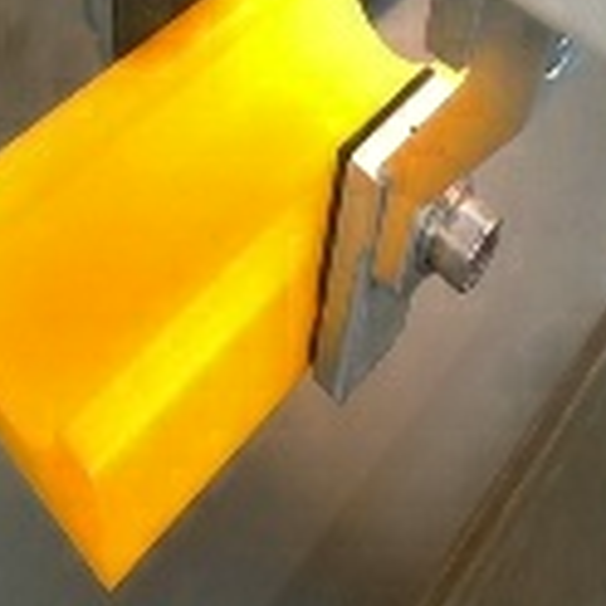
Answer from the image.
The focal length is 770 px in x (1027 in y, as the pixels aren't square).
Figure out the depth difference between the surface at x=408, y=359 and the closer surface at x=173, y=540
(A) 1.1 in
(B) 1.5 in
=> B
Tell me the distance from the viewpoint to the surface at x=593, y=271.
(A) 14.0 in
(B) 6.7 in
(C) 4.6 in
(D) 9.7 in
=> D
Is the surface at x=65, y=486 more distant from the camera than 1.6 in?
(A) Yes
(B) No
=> A
